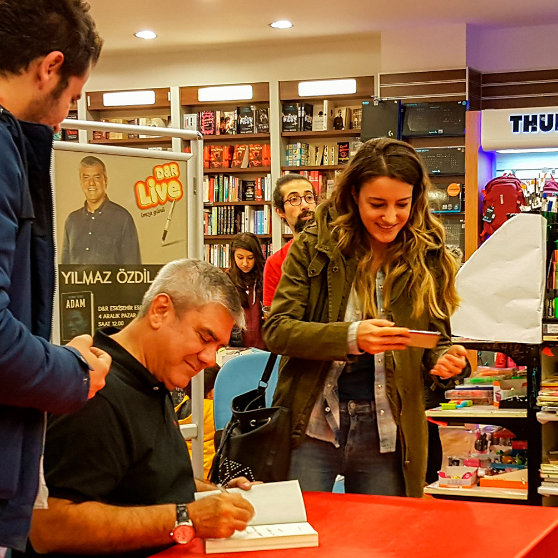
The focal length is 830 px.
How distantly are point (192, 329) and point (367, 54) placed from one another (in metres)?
7.35

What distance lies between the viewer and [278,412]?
226cm

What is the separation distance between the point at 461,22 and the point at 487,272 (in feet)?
14.6

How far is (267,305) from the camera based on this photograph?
4.48 m

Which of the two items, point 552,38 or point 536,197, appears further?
point 552,38

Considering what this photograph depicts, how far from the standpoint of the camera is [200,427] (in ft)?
11.1

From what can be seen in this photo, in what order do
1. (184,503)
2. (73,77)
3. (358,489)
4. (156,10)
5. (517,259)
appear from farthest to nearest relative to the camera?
(156,10), (517,259), (358,489), (184,503), (73,77)

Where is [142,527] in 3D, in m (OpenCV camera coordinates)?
(-0.26, 0.47, 1.57)

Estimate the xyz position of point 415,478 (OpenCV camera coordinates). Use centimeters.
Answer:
(40, 58, 241)

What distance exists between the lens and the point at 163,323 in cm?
186

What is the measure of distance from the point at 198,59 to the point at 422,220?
7.18 m

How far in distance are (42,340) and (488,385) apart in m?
3.74

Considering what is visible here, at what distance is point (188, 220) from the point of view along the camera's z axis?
11.2 ft

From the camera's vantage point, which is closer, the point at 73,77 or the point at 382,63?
the point at 73,77

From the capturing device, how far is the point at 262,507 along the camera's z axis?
176cm

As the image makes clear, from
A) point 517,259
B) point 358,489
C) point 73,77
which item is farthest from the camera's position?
point 517,259

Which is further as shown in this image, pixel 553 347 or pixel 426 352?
pixel 553 347

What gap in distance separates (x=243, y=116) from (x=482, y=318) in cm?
504

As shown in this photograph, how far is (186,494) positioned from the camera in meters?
1.81

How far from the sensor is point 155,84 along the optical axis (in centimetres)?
939

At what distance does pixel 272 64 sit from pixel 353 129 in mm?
1211

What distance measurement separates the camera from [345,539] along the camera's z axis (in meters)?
1.70

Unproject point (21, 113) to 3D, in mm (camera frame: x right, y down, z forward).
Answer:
(-411, -265, 1327)
